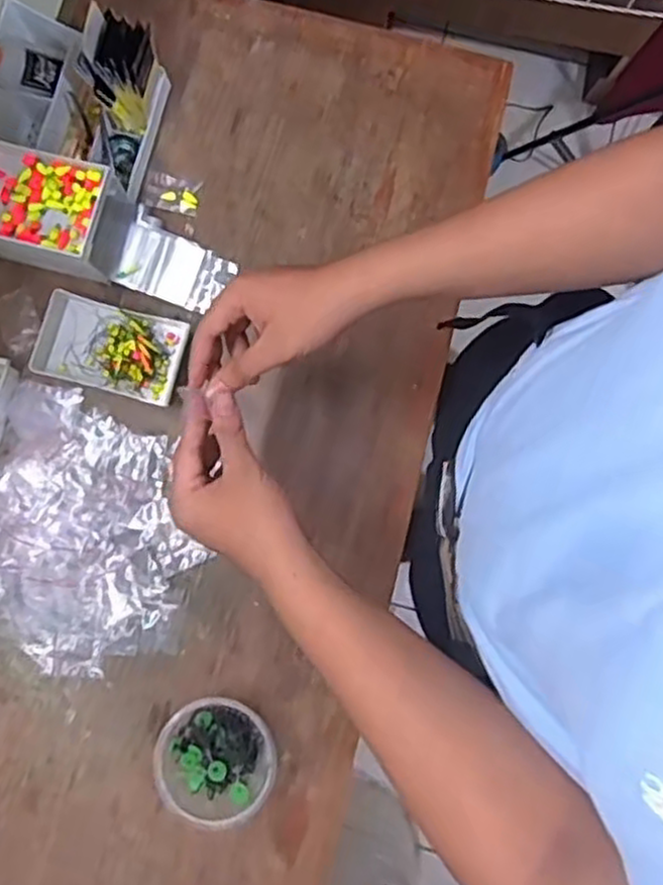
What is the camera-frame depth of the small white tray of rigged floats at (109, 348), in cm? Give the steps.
Opposite edges: (38, 332), (181, 368)
Real span across the line of sight: about 14.5 cm
Span in the image = sqrt((181 - 38)^2 + (368 - 332)^2) = 147 px
Focal length: about 750 px
Distance from the camera = focal length * real span / span in the image = 750 * 14.5 / 147 = 74.0 cm
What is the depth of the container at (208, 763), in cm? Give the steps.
Opposite edges: (215, 697), (215, 829)
Real span across the line of sight: about 11.8 cm
Span in the image = 829 - 697 = 132 px
Distance from the camera = focal length * real span / span in the image = 750 * 11.8 / 132 = 67.0 cm
